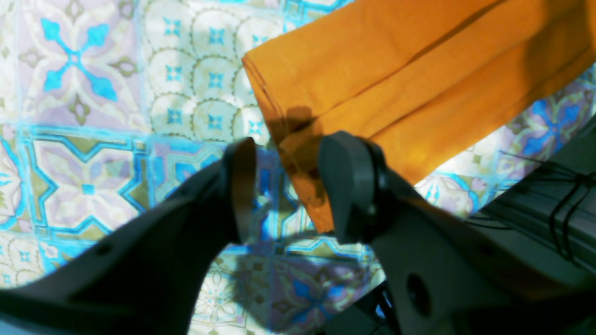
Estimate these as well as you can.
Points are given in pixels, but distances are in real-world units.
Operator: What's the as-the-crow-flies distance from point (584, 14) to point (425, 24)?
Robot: approximately 4.7 in
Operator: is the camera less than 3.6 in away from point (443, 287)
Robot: yes
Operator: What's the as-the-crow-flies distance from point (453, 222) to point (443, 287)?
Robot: approximately 0.7 in
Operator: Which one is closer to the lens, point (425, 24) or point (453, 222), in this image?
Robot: point (453, 222)
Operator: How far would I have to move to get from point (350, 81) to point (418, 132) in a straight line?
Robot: approximately 2.5 in
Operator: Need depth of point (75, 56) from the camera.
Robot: approximately 6.3 in
